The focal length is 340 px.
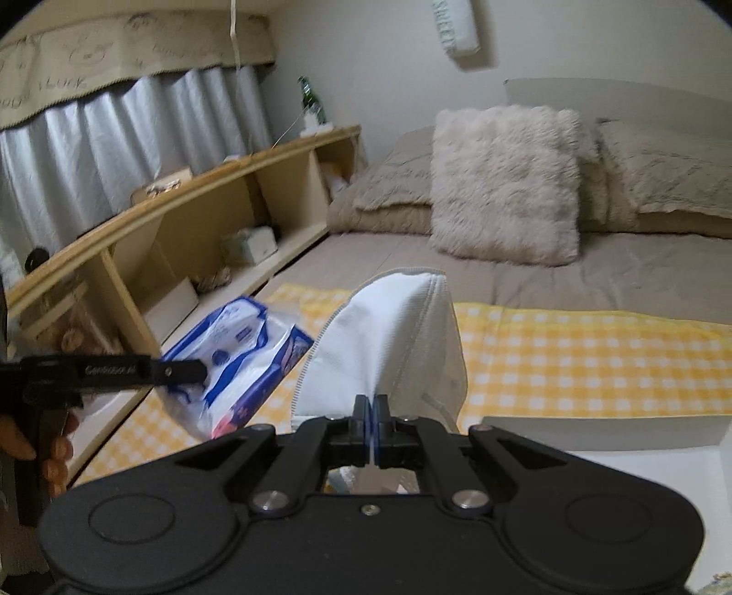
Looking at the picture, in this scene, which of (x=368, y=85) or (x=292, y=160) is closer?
(x=292, y=160)

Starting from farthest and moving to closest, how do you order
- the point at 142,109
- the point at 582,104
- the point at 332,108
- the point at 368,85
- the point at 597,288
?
the point at 332,108, the point at 368,85, the point at 582,104, the point at 142,109, the point at 597,288

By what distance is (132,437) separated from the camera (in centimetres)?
43.2

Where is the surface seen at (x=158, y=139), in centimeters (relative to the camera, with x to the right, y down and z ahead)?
(-63.5, -52.7, 75.3)

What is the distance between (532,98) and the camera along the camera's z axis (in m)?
0.868

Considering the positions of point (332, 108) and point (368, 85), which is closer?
point (368, 85)

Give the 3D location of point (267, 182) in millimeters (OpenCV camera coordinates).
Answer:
(-363, -465, 1059)

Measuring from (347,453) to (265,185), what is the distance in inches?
45.66

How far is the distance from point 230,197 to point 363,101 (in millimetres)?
619

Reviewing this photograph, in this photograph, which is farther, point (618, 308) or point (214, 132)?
point (214, 132)

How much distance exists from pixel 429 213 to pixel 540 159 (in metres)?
0.344

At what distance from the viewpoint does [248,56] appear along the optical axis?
37.94 inches

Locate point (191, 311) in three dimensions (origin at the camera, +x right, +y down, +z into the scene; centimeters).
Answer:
(-43.5, -1.6, 73.0)

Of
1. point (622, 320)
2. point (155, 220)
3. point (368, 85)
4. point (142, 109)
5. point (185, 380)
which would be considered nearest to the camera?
point (185, 380)

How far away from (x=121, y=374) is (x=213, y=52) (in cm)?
125.9

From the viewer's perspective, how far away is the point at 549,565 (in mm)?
35

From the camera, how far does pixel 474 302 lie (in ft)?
1.965

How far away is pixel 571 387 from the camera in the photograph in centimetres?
38.2

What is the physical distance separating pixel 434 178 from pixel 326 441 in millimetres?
794

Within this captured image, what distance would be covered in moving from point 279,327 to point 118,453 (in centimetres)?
43.8

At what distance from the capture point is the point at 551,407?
37.0 centimetres

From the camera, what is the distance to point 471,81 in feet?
3.013

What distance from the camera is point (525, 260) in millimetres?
663
